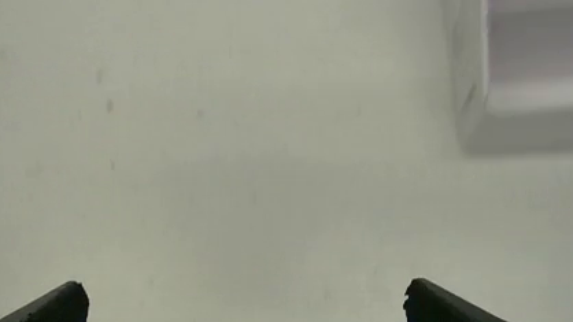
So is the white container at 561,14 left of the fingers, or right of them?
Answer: right
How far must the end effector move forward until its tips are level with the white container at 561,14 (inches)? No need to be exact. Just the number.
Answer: 7
